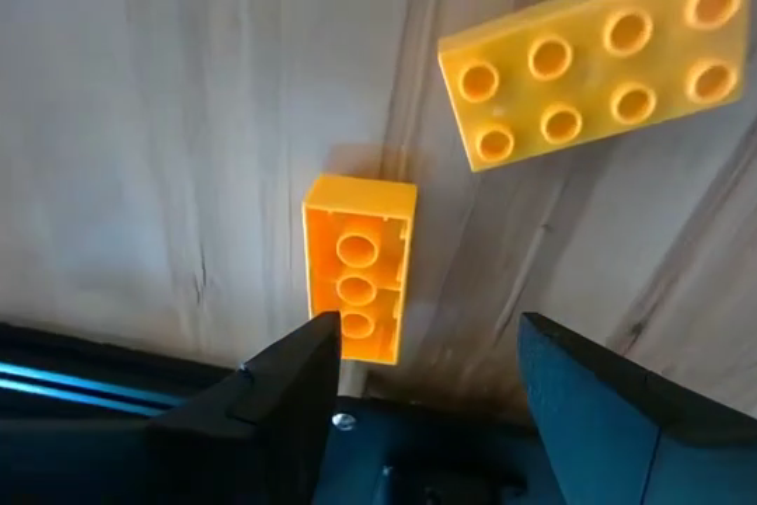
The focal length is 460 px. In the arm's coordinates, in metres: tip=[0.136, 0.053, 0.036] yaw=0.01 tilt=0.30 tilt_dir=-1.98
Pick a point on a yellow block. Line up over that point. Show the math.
Yellow block: at (578, 70)
Going straight down, the gripper lands at: (446, 218)
Gap right in the image ≈ 0.028 m
Gap up in the image ≈ 0.054 m
Image right, in the arm's axes = (cos(yaw), sin(yaw)) = (cos(0.01), sin(0.01)) = (1.000, 0.010)
Image up, in the arm's axes = (-sin(yaw), cos(yaw)) = (-0.010, 1.000)
Move = gap right × image right + gap up × image up = 0.028 × (1.000, 0.010) + 0.054 × (-0.010, 1.000) = (0.027, 0.054) m
Target = tip + move = (0.136, 0.053) + (0.027, 0.054) = (0.163, 0.107) m
Length of the move = √(0.027² + 0.054²) = 0.060 m
Already lined up (within 0.02 m)? 0.060 ≥ 0.02, so no
